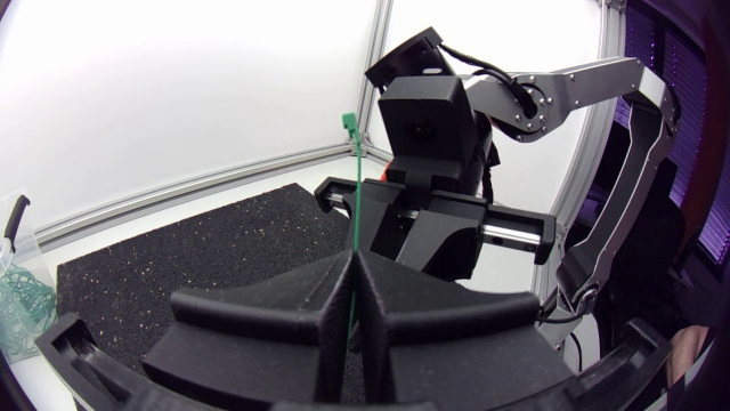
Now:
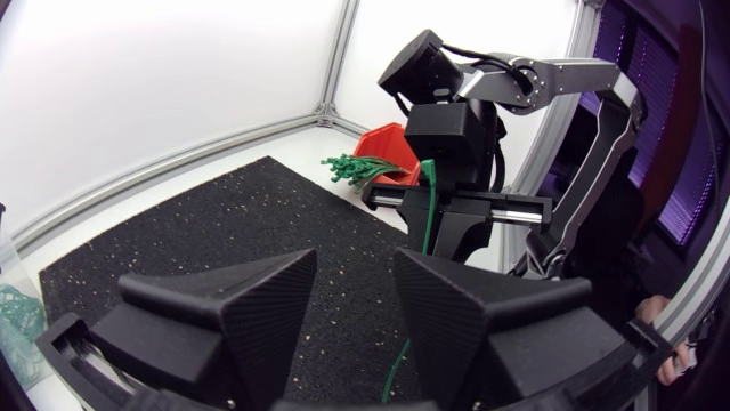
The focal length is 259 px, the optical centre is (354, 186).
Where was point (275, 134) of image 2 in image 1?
[305, 162]
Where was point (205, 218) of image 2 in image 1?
[222, 238]
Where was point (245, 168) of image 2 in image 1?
[270, 194]
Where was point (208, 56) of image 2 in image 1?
[235, 83]
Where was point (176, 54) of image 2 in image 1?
[203, 80]
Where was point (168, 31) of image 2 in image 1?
[194, 58]
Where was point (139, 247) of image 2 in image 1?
[154, 258]
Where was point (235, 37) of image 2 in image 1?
[262, 65]
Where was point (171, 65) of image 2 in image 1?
[198, 91]
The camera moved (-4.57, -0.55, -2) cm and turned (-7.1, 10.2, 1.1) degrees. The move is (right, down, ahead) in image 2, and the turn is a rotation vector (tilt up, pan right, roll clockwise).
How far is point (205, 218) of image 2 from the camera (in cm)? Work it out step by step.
Same point in image 1: (222, 238)
Lens distortion: too large to triangulate
Estimated depth ≈ 39.0 cm
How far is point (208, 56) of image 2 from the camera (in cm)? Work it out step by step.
Same point in image 1: (235, 83)
Lens distortion: too large to triangulate
Estimated depth ≈ 45.6 cm
